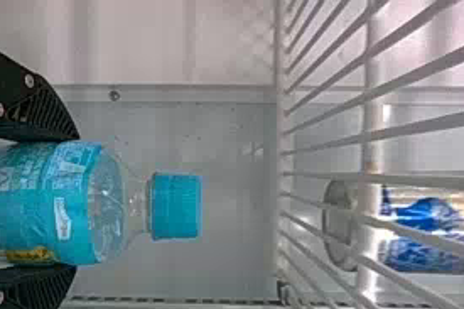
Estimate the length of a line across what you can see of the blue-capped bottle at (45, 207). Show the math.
Real size ≈ 5.4 cm
Opposite edges: (44, 144), (46, 262)
Size in the image = √((46 - 44)² + (262 - 144)²) = 118 px
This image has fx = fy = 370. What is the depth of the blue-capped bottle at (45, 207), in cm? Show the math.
Depth = focal length × real size / size in the image = 370 × 5.4 / 118 = 16.9 cm
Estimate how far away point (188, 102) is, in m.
0.327
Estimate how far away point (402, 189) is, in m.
0.176
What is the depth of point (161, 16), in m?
0.319
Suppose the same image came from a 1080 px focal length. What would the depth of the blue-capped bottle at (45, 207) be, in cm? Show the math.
Depth = focal length × real size / size in the image = 1080 × 5.4 / 118 = 49.4 cm
